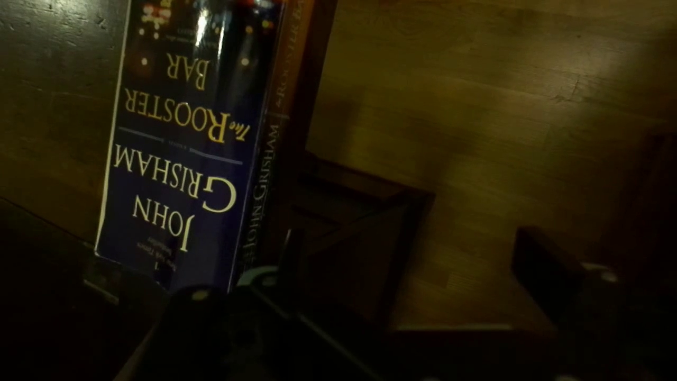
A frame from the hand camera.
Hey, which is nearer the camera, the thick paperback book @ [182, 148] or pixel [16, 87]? thick paperback book @ [182, 148]
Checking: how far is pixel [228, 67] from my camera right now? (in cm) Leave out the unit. 21.0
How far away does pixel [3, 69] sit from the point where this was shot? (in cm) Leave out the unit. 33.9
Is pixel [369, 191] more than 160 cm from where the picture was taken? nope
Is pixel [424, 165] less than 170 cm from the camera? yep
